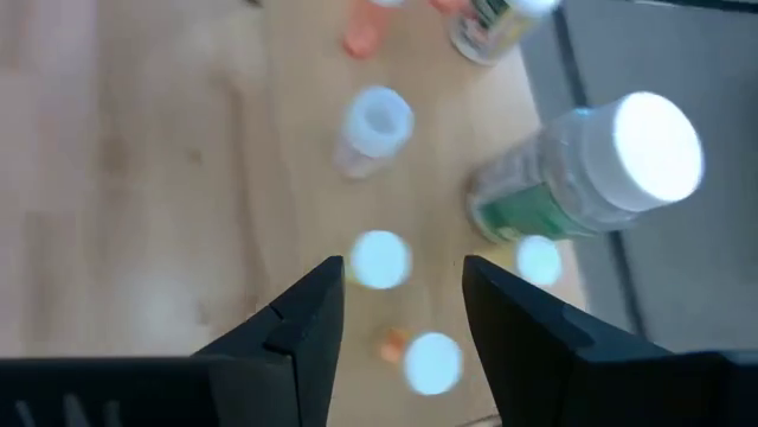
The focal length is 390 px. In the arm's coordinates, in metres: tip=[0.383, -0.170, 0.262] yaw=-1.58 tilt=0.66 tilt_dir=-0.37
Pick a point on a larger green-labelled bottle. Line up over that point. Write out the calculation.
Larger green-labelled bottle: at (580, 167)
Where the gripper would land: (311, 298)
Error right in the image: about 0.088 m
Error up in the image: about 0.050 m
Image right, in the arm's axes = (cos(yaw), sin(yaw)) = (cos(-1.58), sin(-1.58)) = (-0.009, -1.000)
Image up, in the arm's axes = (-sin(yaw), cos(yaw)) = (1.000, -0.009)
Move = error right * image right + error up * image up = 0.088 * (-0.009, -1.000) + 0.050 * (1.000, -0.009) = (0.049, -0.088) m
New position = tip + move = (0.383, -0.170) + (0.049, -0.088) = (0.432, -0.258) m
Distance to move = sqrt(0.049^2 + (-0.088)^2) = 0.101 m
Lined up before moving (within 0.02 m)? 0.101 >= 0.02, so no
